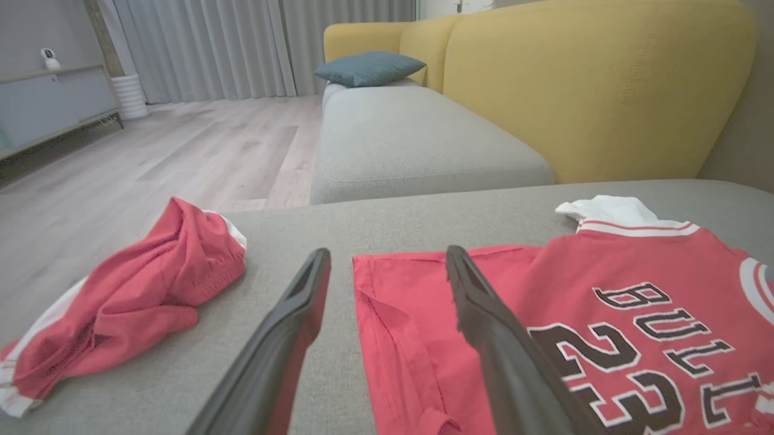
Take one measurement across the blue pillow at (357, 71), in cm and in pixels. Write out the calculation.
True size ~ 55.0 cm
Edges: (323, 78), (417, 60)
Apparent size = sqrt((417 - 323)**2 + (78 - 60)**2) = 96 px
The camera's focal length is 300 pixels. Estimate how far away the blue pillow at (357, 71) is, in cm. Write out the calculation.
Depth = focal length * true size / apparent size = 300 * 55.0 / 96 = 171.9 cm
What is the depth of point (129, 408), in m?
0.203
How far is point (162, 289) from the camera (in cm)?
23.7
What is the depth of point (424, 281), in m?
0.285
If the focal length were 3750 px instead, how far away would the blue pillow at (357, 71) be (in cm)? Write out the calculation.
Depth = focal length * true size / apparent size = 3750 * 55.0 / 96 = 2148.4 cm
